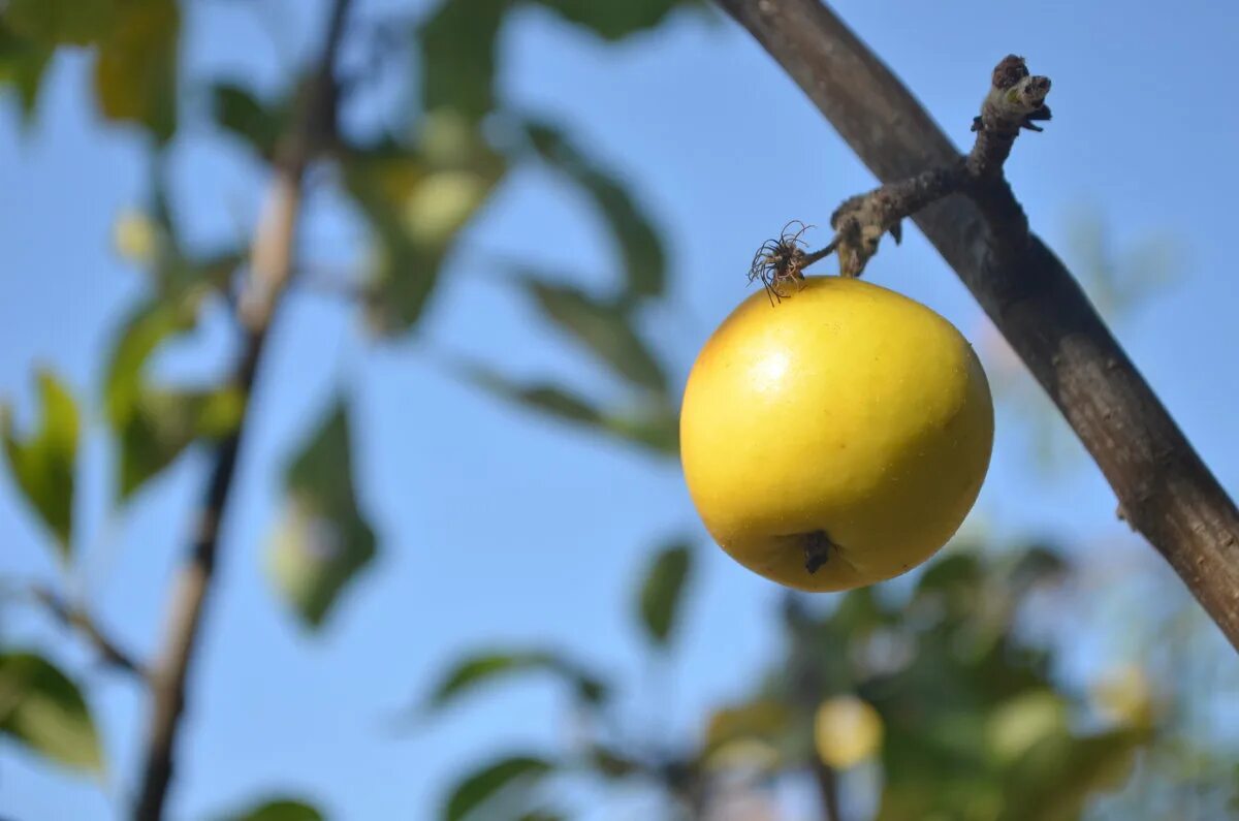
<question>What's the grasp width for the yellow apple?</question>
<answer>6.4 cm</answer>
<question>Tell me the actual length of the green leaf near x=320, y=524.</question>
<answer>7.7 cm</answer>
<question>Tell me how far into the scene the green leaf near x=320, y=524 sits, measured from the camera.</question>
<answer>66.0 cm</answer>
